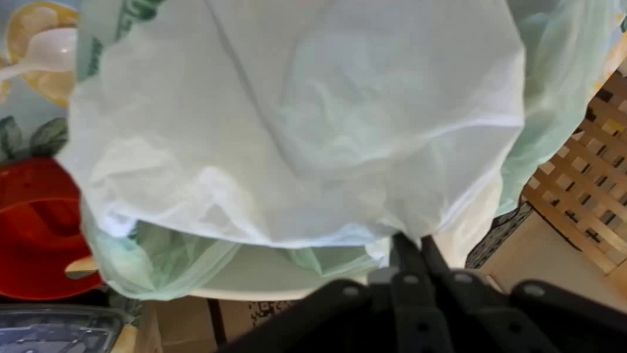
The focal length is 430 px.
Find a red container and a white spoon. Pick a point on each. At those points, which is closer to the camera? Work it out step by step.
Red container: pixel (25, 241), depth ≈ 40.8 cm
White spoon: pixel (52, 51), depth ≈ 32.4 cm
Comparison: 32.4 < 40.8
Closer: white spoon
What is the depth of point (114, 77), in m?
0.143
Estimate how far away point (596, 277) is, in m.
1.066
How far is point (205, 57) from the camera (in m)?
0.144
